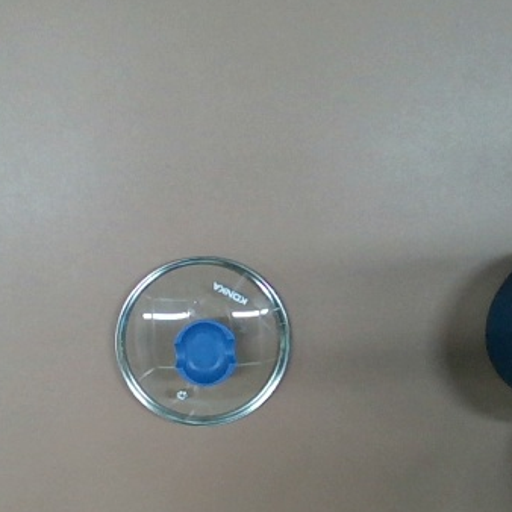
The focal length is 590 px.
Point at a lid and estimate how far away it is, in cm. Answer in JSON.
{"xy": [203, 324], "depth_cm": 52.8}
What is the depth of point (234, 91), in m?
0.544
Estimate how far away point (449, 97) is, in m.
0.543
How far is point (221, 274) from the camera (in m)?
0.577
